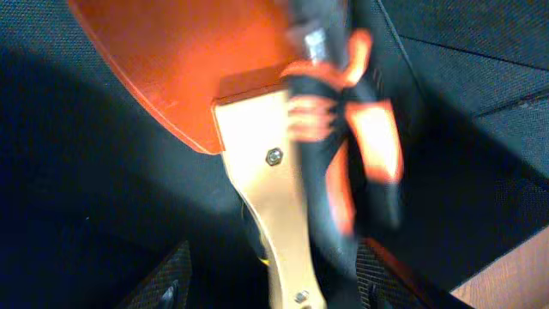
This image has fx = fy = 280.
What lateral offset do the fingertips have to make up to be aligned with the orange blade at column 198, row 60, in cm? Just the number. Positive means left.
+2.5
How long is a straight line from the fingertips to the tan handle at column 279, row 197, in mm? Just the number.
27
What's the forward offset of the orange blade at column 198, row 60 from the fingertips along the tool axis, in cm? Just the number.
2.8
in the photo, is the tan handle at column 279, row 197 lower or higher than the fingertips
higher
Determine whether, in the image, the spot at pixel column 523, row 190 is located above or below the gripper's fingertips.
above
